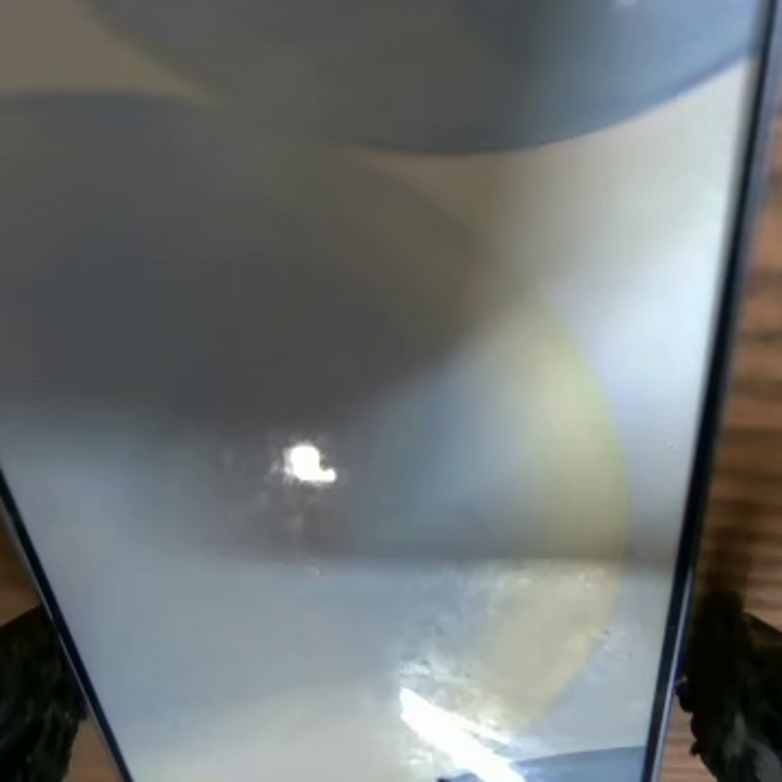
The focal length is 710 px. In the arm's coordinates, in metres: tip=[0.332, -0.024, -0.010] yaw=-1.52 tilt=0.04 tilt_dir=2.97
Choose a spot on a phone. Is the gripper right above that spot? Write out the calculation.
Phone: at (320, 242)
Going straight down, the gripper lands at: (394, 642)
Error right in the picture ~ -0.007 m
Error up in the picture ~ 0.055 m
Picture right, in the arm's axes = (cos(yaw), sin(yaw)) = (cos(-1.52), sin(-1.52)) = (0.051, -0.999)
Picture up, in the arm's axes = (-sin(yaw), cos(yaw)) = (0.999, 0.051)
Move = error right * picture right + error up * picture up = -0.007 * (0.051, -0.999) + 0.055 * (0.999, 0.051) = (0.055, 0.010) m
Target = tip + move = (0.332, -0.024) + (0.055, 0.010) = (0.387, -0.014) m
Distance to move = sqrt(0.055**2 + 0.010**2) = 0.056 m
Lined up (within 0.02 m)? 0.056 >= 0.02, so no
